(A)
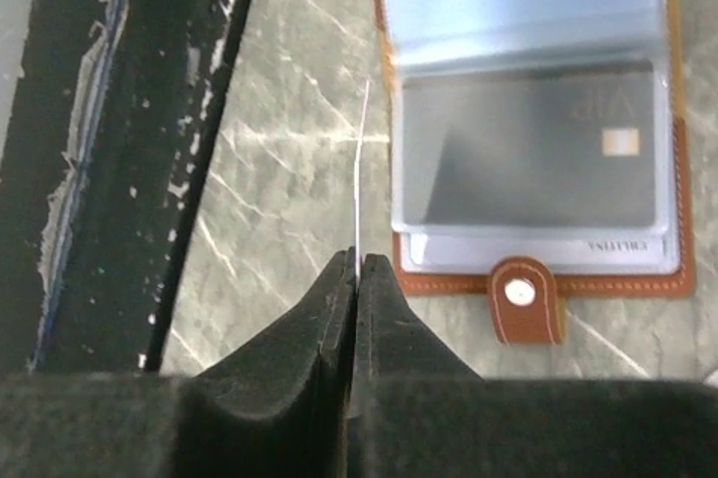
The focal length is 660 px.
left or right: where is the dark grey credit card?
right
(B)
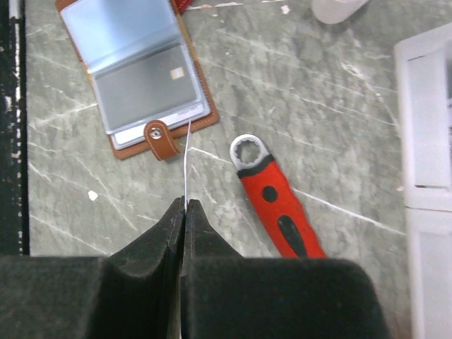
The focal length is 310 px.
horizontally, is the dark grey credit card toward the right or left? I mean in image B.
left
